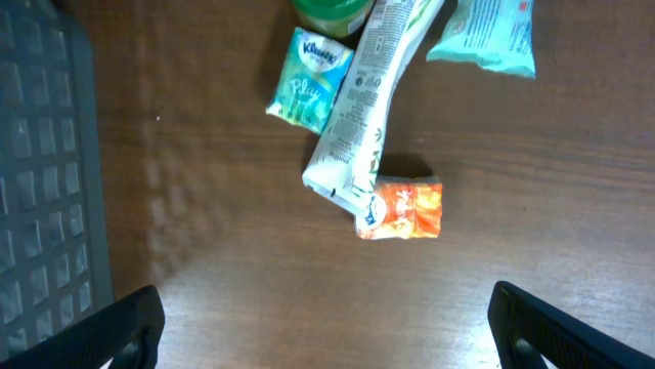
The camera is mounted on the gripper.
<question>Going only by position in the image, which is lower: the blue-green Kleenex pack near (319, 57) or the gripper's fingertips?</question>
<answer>The gripper's fingertips</answer>
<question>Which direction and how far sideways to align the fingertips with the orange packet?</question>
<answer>66 mm right</answer>
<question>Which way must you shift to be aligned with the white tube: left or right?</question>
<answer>Right</answer>
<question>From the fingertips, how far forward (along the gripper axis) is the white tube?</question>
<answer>185 mm</answer>
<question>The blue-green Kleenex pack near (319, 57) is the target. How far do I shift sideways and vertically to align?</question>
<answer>7 mm left; 47 mm up</answer>
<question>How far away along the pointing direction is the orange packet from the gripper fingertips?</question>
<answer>181 mm</answer>
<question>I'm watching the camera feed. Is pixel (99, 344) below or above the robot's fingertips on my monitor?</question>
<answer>Below</answer>
